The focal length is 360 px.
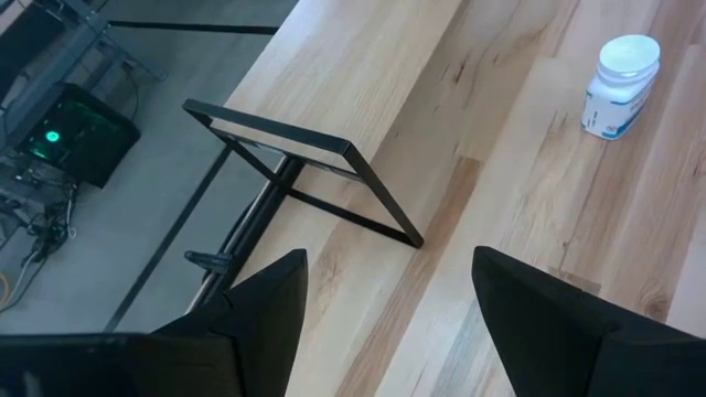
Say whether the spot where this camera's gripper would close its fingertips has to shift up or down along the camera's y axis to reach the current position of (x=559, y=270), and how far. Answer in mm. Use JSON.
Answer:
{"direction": "down", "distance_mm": 41}

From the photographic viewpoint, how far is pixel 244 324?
0.063m

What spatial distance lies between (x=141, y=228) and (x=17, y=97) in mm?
1220

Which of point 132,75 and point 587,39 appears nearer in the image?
point 587,39

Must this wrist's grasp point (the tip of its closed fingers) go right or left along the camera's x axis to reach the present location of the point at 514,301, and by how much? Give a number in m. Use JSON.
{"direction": "right", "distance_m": 0.026}

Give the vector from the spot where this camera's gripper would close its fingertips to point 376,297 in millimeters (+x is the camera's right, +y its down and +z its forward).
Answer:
(10, 78, 255)

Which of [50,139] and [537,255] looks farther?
[50,139]

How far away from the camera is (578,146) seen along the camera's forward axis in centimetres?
34.9

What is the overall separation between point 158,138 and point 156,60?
937 millimetres

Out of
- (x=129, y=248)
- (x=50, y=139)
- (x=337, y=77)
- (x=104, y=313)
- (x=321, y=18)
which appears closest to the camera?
(x=337, y=77)

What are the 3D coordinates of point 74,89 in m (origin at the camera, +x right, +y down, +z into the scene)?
(-1.774, -0.706, 2.224)

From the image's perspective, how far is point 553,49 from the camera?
1.349 feet

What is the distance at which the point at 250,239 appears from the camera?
0.446 metres

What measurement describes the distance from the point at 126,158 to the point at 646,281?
2904 millimetres

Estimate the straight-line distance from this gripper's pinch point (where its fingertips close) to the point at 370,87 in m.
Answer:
0.212

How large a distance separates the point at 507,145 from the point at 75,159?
2783 mm

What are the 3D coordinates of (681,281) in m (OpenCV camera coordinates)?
(0.249, 0.061, 0.272)

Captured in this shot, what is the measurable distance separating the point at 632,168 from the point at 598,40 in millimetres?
166

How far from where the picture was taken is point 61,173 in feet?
8.109

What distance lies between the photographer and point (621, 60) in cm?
28.1

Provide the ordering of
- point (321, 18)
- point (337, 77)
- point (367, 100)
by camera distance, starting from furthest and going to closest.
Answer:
point (321, 18)
point (337, 77)
point (367, 100)

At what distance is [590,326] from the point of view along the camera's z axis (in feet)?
0.197

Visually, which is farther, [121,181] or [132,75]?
[132,75]

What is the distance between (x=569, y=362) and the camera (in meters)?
0.065

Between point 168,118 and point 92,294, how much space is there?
1227mm

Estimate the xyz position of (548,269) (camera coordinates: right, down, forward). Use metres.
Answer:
(0.169, 0.059, 0.313)

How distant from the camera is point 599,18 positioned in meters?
0.404
